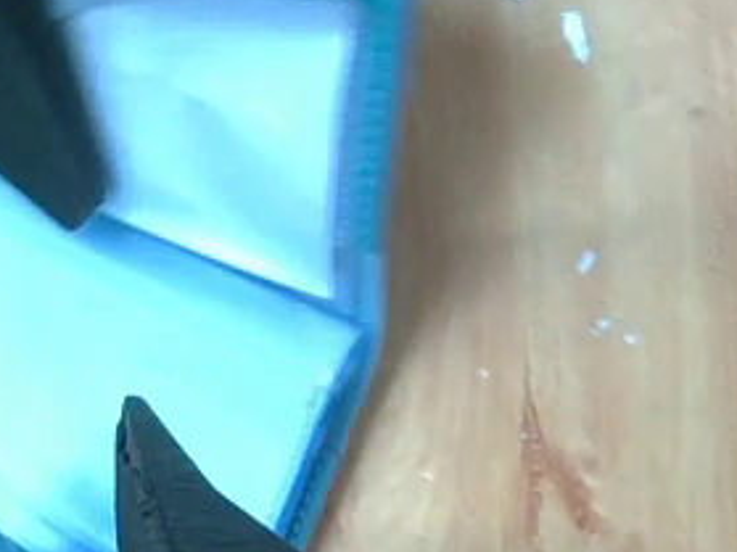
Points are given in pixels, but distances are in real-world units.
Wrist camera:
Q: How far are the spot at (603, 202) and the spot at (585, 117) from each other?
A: 0.6 inches
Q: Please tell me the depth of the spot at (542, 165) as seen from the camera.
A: 8.2 inches
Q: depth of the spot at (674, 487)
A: 7.8 inches
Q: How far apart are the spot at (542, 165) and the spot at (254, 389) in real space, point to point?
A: 2.5 inches
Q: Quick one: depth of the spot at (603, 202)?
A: 8.1 inches
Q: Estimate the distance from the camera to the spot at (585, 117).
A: 8.1 inches
